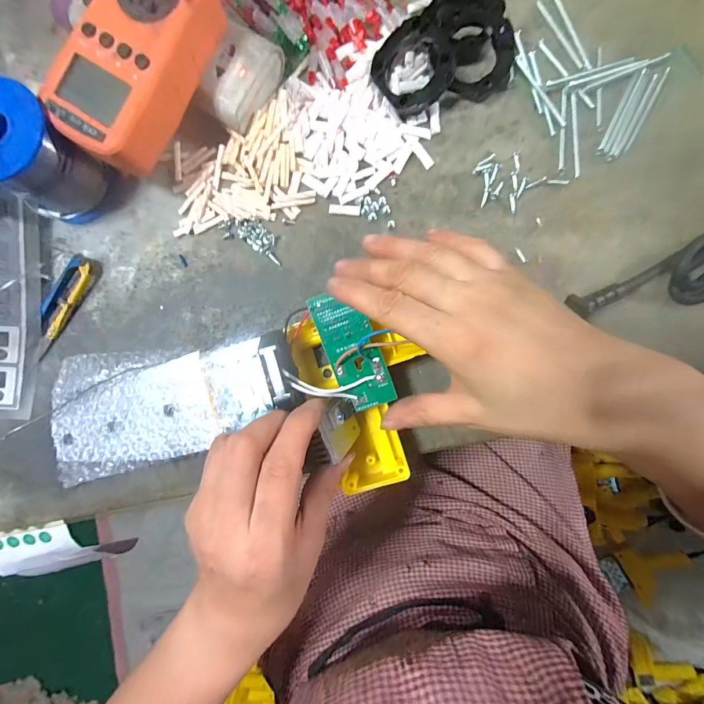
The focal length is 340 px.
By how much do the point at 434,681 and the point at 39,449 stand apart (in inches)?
12.39

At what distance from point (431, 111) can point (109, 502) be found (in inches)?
14.77

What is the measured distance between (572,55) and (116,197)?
35.3 centimetres

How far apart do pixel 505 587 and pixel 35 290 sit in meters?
0.468

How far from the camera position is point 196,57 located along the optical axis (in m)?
0.221

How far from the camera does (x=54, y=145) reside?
0.224 metres

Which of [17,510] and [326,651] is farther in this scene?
[326,651]

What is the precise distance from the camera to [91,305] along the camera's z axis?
0.264 meters

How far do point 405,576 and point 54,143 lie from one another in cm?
43.9

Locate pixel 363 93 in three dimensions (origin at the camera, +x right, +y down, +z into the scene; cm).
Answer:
(0.9, -19.0, 25.0)

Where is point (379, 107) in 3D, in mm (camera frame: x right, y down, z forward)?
(20, -178, 249)

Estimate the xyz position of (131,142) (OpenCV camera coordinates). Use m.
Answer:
(-0.137, -0.131, 0.212)

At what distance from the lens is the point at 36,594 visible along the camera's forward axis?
3.450 ft

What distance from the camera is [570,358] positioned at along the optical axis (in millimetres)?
151

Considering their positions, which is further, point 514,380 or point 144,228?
point 144,228

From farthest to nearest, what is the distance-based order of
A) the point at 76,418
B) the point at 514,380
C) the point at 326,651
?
the point at 326,651 > the point at 76,418 > the point at 514,380

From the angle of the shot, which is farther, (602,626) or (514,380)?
(602,626)

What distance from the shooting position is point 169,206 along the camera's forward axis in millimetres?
263

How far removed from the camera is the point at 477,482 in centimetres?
41.0

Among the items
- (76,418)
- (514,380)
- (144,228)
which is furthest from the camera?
(144,228)

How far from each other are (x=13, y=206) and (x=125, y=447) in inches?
7.86

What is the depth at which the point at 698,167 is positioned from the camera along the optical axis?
0.777 feet

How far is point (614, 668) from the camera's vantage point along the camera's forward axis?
31.4 cm
